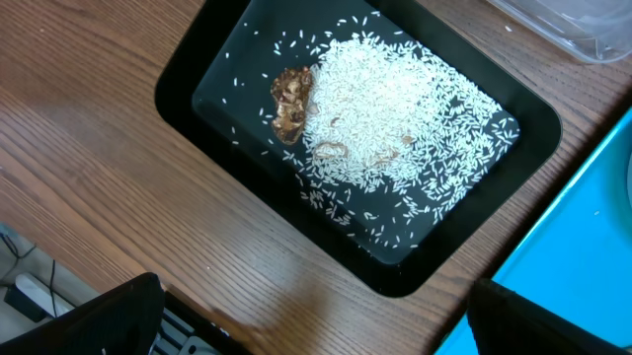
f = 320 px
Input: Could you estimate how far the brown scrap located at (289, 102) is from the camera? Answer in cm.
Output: Approx. 26 centimetres
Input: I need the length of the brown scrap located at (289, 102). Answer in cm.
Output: Approx. 6 centimetres
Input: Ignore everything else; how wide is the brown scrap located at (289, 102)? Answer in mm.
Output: Approx. 26 millimetres
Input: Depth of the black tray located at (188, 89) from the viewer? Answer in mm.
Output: Approx. 288 millimetres
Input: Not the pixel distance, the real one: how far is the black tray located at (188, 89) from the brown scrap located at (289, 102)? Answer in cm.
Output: Approx. 10 centimetres
